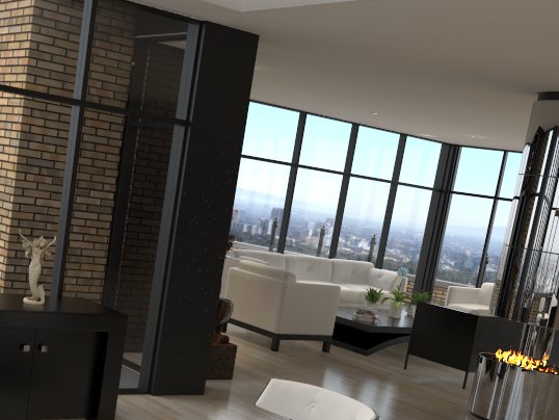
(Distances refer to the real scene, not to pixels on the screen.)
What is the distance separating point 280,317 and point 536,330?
2.79 meters

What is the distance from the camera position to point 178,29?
6.72 metres

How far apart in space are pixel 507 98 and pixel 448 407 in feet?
9.09

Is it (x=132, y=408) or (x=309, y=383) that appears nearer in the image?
(x=132, y=408)

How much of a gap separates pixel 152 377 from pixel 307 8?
112 inches

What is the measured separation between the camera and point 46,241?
5.64 metres

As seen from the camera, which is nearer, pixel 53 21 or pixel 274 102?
pixel 53 21

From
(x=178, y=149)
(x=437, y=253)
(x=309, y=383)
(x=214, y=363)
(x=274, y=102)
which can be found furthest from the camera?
(x=437, y=253)

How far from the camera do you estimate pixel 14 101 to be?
19.6 feet

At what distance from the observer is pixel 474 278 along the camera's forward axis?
14450 mm

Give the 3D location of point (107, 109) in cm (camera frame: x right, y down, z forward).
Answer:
(-117, -68, 636)

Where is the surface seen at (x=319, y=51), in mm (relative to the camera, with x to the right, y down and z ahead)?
(291, -1193, 7438)

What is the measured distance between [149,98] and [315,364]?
3.78 metres

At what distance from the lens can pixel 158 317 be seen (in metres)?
6.80

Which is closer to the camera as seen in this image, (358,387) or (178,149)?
(178,149)

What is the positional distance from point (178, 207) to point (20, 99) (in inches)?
55.0

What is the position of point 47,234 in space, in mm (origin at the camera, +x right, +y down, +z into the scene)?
(-1582, 155, 6210)

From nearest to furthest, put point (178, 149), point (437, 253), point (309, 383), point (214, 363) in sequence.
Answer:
point (178, 149), point (214, 363), point (309, 383), point (437, 253)

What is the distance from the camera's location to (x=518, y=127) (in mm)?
10921

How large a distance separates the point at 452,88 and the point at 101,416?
449 cm

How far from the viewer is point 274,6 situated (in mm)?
5984

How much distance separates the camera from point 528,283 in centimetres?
775

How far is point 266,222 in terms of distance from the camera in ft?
41.3
